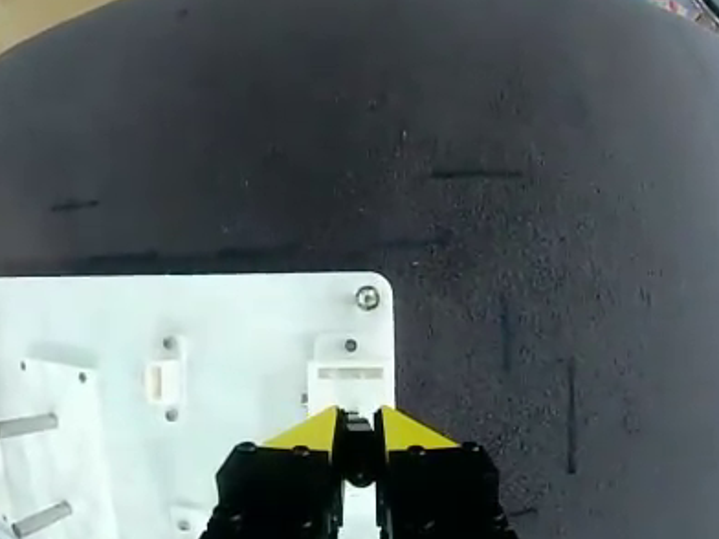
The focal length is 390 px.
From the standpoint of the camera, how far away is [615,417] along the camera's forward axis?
149mm

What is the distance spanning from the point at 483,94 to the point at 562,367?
14.1 cm

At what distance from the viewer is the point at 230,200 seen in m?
0.173

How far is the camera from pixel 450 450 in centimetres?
8.2

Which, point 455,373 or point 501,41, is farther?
point 501,41

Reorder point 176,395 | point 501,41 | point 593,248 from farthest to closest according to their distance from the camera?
point 501,41 → point 593,248 → point 176,395

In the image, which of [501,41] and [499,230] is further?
[501,41]

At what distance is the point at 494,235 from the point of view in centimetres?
16.7

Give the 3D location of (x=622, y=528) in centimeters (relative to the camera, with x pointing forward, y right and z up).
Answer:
(13.7, 13.9, -14.0)

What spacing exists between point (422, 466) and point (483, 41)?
0.214 m

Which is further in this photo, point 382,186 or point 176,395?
point 382,186

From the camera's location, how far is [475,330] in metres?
0.159

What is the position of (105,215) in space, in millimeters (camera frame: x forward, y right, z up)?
(174, -136, 29)

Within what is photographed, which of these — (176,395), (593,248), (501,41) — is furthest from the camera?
(501,41)

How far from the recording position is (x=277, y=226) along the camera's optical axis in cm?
17.0

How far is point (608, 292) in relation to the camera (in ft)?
0.526

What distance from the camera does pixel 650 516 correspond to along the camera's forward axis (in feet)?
0.447

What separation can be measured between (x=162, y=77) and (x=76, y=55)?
4.23 inches

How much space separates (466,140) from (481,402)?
0.122 meters

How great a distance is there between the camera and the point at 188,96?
185mm

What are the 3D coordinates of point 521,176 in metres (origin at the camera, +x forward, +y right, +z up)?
(0.171, 0.077, 0.045)

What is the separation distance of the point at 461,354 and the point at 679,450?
149 millimetres

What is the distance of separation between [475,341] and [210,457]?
0.125 m
